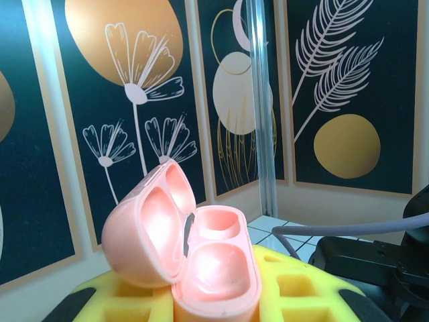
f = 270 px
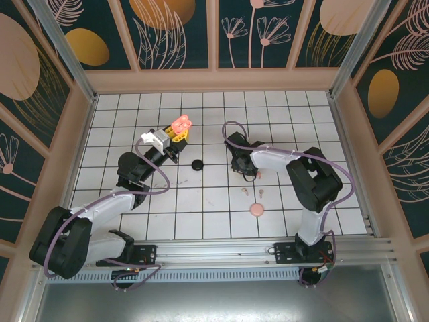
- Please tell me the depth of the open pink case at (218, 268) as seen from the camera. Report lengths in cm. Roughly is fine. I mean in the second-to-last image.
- around 7 centimeters
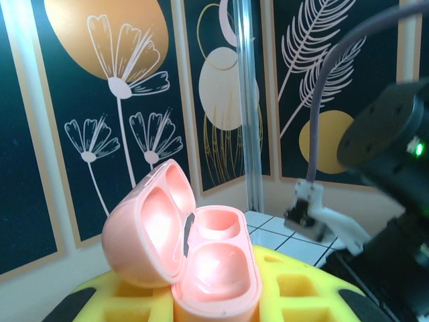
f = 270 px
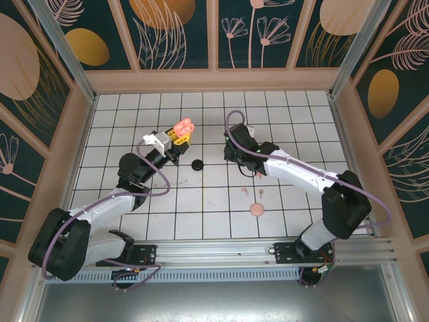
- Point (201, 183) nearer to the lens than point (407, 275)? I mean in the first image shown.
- no
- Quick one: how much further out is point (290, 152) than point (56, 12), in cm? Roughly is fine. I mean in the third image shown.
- around 37 centimeters
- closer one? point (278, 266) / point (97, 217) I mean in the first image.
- point (278, 266)
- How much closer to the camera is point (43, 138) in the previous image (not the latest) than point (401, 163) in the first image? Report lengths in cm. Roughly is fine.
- 18 centimeters
